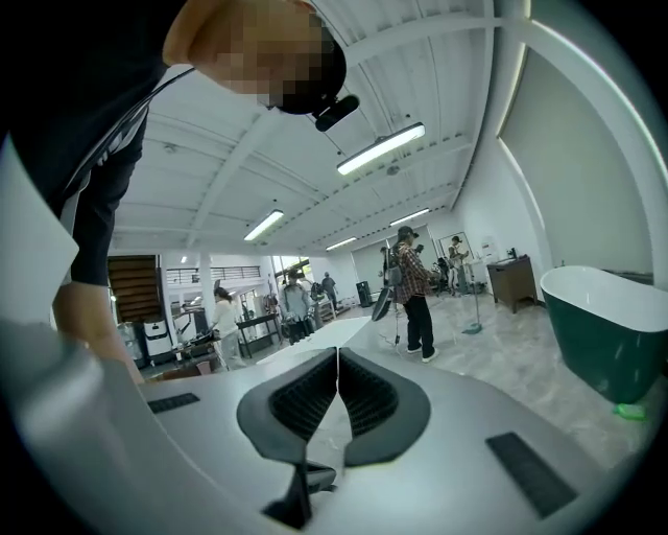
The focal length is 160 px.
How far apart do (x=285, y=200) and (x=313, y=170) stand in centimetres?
81.9

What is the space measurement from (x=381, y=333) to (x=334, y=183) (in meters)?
2.942

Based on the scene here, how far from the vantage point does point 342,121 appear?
143.8cm

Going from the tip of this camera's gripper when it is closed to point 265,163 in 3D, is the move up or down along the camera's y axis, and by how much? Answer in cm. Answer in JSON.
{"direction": "up", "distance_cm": 144.9}

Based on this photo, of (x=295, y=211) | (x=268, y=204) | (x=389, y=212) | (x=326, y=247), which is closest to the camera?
(x=268, y=204)

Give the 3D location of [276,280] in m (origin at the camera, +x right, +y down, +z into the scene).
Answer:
(-1.911, 0.367, 4.672)

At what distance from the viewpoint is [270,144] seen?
151.2cm

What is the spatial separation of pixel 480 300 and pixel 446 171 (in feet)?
9.712

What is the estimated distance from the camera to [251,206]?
2539mm

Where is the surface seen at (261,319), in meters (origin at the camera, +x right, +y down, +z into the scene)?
(-1.847, 1.220, 3.496)

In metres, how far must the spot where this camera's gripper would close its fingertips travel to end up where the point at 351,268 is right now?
4.615

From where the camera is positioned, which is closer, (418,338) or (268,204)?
(418,338)

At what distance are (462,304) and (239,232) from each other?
5.305 metres

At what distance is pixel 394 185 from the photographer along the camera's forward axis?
3108 mm

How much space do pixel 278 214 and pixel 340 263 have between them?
2624mm

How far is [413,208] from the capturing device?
403.6 centimetres

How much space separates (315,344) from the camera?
5.284 ft

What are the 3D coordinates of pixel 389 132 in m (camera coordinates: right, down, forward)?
(0.701, -1.849, 1.687)

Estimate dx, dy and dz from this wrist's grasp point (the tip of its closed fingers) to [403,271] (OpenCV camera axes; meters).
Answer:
(0.731, -0.025, 1.568)

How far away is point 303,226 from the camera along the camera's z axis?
3.961m

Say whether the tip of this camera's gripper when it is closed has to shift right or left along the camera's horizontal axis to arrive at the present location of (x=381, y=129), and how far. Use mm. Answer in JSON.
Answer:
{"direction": "right", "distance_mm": 574}

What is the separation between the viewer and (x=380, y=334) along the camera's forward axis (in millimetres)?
2858

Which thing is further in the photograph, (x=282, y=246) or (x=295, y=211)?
(x=282, y=246)

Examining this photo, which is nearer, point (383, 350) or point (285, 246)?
point (383, 350)

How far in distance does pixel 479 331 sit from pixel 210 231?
497.7 centimetres

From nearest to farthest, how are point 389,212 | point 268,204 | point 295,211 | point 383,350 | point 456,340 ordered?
point 456,340, point 383,350, point 268,204, point 295,211, point 389,212

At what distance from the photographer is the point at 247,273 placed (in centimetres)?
462.5
